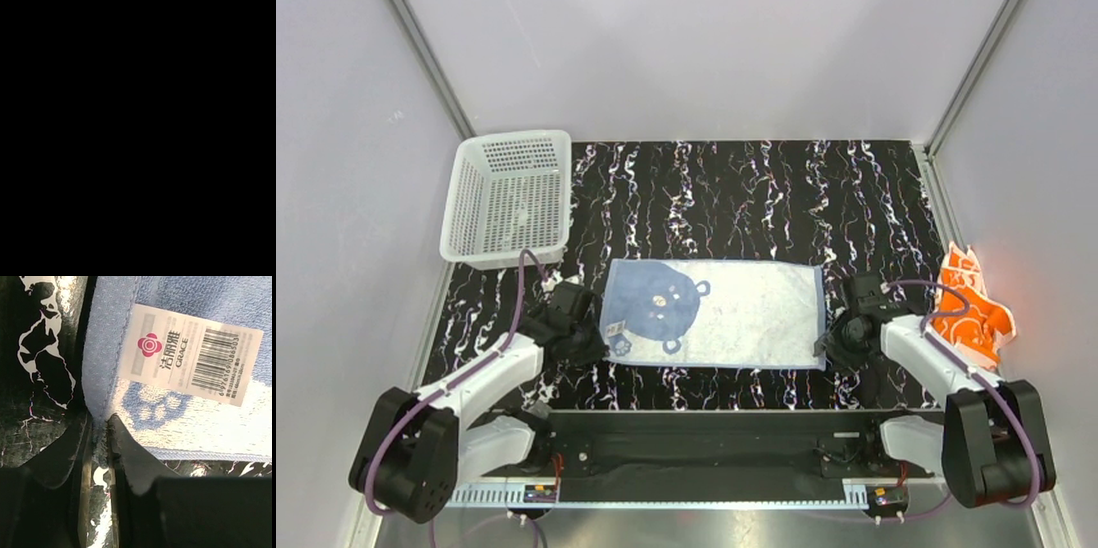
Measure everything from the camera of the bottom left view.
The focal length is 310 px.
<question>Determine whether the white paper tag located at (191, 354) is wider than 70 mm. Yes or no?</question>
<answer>no</answer>
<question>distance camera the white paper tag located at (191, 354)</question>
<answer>15.5 cm</answer>
